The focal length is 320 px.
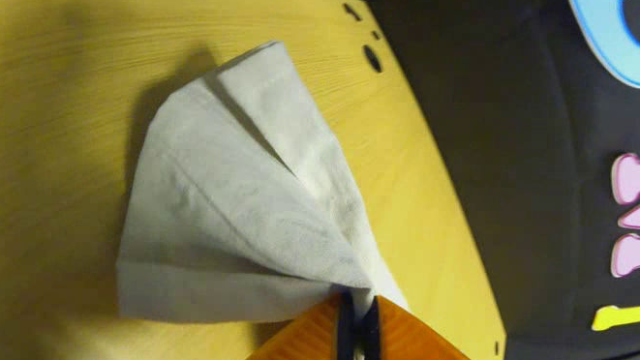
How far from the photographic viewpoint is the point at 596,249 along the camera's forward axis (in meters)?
0.41

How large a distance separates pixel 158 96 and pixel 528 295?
0.84 meters

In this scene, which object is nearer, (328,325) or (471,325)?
(328,325)

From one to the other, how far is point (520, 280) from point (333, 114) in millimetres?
640

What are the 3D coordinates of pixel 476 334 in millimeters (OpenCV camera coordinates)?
(307, 372, 507)

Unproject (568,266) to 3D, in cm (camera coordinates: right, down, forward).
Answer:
(51.6, 22.4, 47.8)

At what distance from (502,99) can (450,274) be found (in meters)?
0.34

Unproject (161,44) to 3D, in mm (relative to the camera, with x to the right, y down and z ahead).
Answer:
(-105, -95, 162)

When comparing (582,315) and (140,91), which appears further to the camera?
(582,315)

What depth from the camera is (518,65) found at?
14.62 inches

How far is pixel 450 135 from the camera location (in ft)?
1.77

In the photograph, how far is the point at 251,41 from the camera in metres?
0.23

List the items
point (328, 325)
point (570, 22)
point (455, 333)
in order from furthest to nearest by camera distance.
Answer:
point (455, 333) > point (570, 22) > point (328, 325)

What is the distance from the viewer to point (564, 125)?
0.36m

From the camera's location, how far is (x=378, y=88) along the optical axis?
0.43 meters

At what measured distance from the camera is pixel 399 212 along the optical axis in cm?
36.8

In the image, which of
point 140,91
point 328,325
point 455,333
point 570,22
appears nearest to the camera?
point 328,325

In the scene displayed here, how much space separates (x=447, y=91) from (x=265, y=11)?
1.205 ft

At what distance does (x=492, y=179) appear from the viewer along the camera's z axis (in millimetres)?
521

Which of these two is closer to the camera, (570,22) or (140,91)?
(140,91)

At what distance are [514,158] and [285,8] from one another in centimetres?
45.4

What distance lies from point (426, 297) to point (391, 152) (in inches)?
8.96

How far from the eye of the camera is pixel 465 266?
543 millimetres
